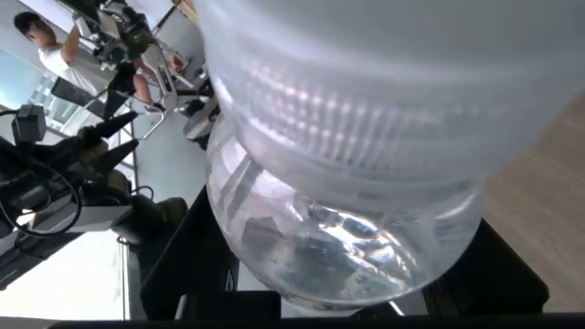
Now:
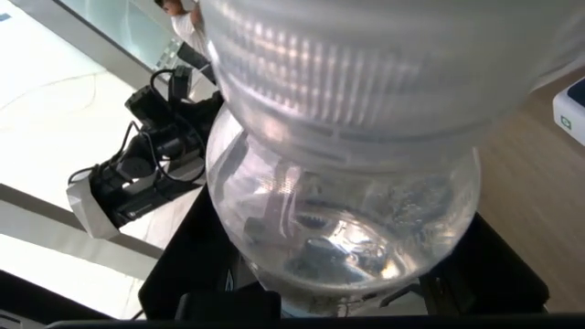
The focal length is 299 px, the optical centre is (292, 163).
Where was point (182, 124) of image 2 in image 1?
[41, 170]
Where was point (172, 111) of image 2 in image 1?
[24, 156]
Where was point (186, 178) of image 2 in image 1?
[58, 229]
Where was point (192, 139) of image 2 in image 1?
[57, 184]
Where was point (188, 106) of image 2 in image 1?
[46, 149]
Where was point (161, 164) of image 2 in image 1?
[21, 220]
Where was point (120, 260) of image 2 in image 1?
out of view
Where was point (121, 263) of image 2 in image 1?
out of view
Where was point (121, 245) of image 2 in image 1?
out of view
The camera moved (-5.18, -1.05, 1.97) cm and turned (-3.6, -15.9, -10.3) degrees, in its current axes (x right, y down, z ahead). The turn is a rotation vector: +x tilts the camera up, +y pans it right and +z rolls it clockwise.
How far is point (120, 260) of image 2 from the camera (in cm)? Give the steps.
In image 1: out of view, so can't triangulate
Estimated depth ≈ 159.5 cm
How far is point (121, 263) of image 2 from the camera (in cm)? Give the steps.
In image 1: out of view, so can't triangulate
Estimated depth ≈ 158.5 cm
